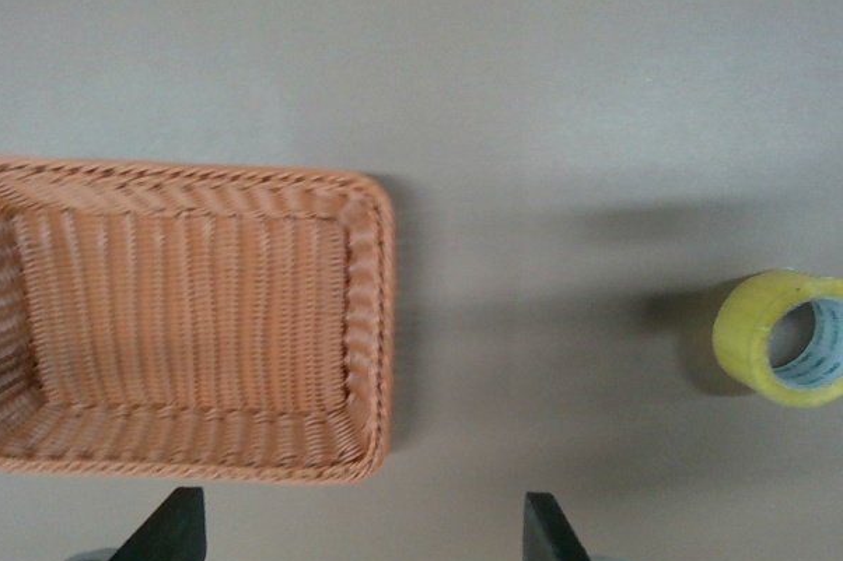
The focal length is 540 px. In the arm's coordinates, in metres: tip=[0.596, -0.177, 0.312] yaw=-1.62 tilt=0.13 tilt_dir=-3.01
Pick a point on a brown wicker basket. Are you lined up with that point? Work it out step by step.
Brown wicker basket: pixel (157, 318)
Going straight down, the gripper lands at: (377, 329)
Gap right in the picture: about -0.189 m
Gap up in the picture: about 0.000 m
Picture right, in the arm's axes = (cos(yaw), sin(yaw)) = (cos(-1.62), sin(-1.62)) = (-0.049, -0.999)
Picture up, in the arm's axes = (-sin(yaw), cos(yaw)) = (0.999, -0.049)
Move = gap right * picture right + gap up * picture up = -0.189 * (-0.049, -0.999) + 0.000 * (0.999, -0.049) = (0.009, 0.189) m
Goal = tip + move = (0.596, -0.177) + (0.009, 0.189) = (0.605, 0.012) m
Length of the move = sqrt(0.009^2 + 0.189^2) = 0.189 m
Lined up (within 0.02 m)? 0.189 >= 0.02, so no
